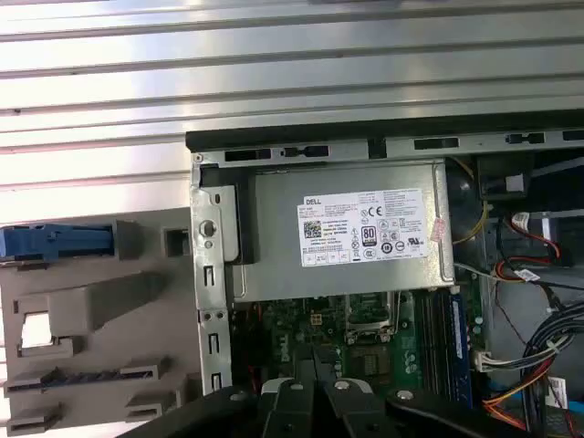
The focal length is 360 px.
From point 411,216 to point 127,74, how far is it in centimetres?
33.4

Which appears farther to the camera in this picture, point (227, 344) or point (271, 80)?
point (271, 80)

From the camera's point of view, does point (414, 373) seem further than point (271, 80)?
No

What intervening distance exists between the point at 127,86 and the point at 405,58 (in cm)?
30.1

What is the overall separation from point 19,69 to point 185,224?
0.246 meters

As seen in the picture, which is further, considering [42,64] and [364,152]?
[42,64]

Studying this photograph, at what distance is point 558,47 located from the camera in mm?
397

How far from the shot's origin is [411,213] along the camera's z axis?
0.221 metres

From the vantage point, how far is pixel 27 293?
1.185 feet

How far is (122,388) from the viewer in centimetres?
35.9

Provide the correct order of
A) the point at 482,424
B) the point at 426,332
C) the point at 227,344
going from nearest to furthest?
the point at 482,424 → the point at 227,344 → the point at 426,332

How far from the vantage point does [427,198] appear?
0.221m

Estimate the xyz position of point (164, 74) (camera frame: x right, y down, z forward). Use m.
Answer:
(-0.133, -0.159, 0.383)

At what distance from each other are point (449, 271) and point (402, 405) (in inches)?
5.26

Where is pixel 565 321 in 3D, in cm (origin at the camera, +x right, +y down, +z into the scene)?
(23.5, 8.4, 30.5)

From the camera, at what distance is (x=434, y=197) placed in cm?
22.2

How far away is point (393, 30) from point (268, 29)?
0.447 feet

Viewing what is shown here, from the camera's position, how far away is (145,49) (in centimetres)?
38.4

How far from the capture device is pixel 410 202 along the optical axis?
22.1 centimetres

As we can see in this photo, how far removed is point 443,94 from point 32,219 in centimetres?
45.7

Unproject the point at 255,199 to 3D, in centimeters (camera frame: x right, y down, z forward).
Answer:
(-2.0, -1.4, 21.9)

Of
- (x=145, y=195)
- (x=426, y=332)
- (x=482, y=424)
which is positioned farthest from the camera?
(x=145, y=195)

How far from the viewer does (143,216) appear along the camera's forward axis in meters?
0.372
